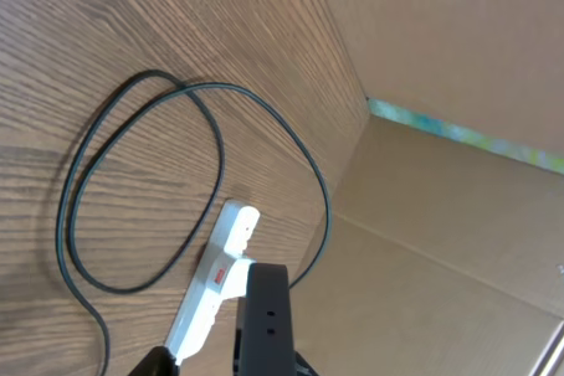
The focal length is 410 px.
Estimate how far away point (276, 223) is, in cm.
63.9
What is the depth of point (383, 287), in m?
0.758
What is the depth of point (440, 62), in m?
0.499
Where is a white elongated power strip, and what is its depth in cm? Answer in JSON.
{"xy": [218, 284], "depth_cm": 45.5}
